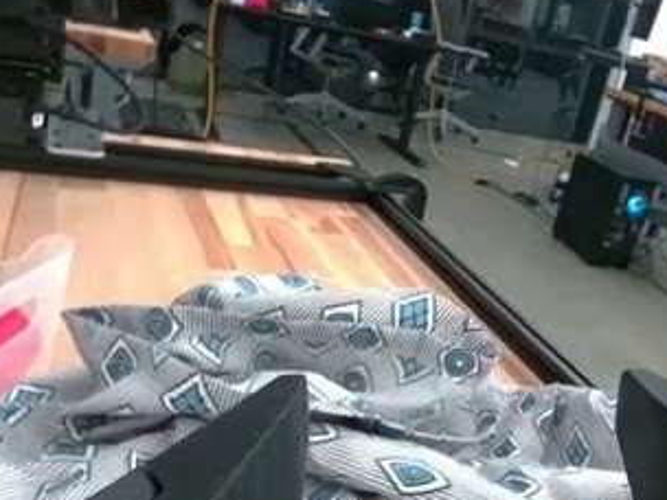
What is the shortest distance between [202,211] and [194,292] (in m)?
0.402

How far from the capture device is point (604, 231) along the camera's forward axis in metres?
3.288

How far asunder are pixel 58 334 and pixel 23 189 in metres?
0.264

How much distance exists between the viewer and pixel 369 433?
0.249 meters

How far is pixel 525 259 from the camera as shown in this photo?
3.272 m

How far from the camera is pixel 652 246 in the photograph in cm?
343.7

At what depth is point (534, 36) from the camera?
16.086 ft

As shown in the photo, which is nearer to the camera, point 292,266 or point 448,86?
point 292,266

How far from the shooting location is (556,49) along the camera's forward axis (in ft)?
16.069

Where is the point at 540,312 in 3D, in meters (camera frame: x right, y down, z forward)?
(0.820, 0.246, 2.760)

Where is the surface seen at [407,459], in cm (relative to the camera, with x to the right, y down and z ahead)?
(2.4, 6.9, 23.1)

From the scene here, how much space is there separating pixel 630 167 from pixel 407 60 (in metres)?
1.984

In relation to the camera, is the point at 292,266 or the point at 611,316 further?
the point at 611,316

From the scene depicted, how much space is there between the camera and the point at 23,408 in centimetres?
27.0

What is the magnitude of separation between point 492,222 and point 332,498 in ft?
11.830

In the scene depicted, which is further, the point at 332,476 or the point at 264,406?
the point at 332,476

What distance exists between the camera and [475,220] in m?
3.709
